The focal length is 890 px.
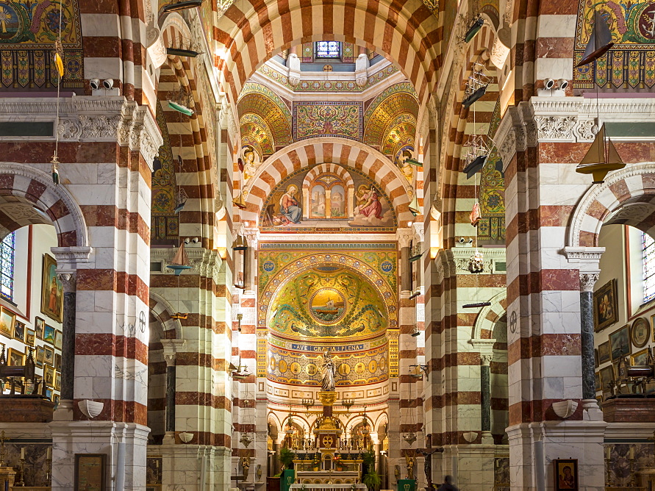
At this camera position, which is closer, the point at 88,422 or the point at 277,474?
the point at 88,422

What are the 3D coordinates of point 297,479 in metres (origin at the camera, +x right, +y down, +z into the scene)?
(-0.99, 7.65, 29.03)

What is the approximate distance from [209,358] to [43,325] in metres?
4.71

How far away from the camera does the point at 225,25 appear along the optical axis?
20.0m

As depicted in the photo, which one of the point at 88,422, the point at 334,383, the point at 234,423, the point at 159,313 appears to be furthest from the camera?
the point at 334,383

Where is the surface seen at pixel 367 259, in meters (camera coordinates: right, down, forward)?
(1.44, 0.51, 31.67)

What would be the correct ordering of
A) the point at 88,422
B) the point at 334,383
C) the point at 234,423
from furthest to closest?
the point at 334,383
the point at 234,423
the point at 88,422

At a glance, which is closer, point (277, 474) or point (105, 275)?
point (105, 275)

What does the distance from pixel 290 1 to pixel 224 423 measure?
32.5 ft

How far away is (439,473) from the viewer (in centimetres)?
1902

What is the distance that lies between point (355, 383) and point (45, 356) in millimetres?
15294

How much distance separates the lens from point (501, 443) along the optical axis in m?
18.8

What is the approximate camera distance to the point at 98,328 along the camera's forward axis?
38.8 ft

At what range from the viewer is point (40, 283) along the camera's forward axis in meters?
21.0

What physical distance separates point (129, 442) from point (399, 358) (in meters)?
18.6

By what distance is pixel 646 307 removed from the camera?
59.1 feet

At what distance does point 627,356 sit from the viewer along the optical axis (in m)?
19.0

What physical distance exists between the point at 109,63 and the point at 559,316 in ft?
23.3

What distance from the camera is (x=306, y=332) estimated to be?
34312mm

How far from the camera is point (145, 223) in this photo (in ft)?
42.1

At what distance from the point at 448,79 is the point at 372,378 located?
17.1 meters

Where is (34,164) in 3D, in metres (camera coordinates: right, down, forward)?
(-4.08, -1.13, 12.36)

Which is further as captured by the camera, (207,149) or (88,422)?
(207,149)
